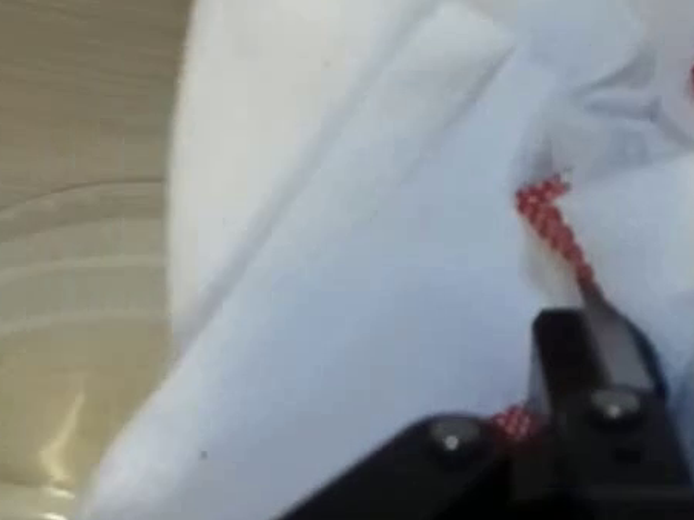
What's the range from the camera to point (550, 258)? 15.8 cm
Find the depth of point (607, 350). 14.6 cm
Please report the distance between the lens and point (627, 327). 15.2 cm
Give the 3D distance separating point (607, 350) and point (550, 258). 1.8 cm
